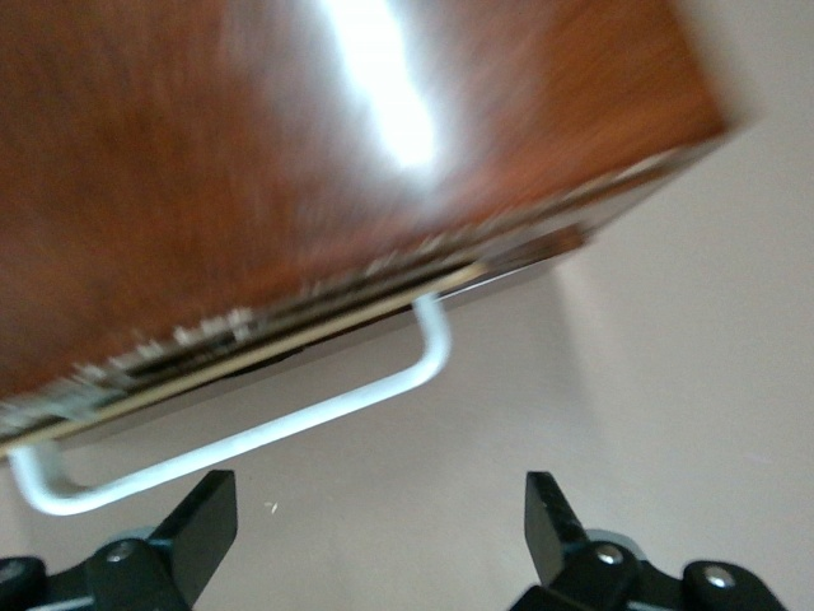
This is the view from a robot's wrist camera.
the handle at (38, 467) separation from fingertips: 0.122 m
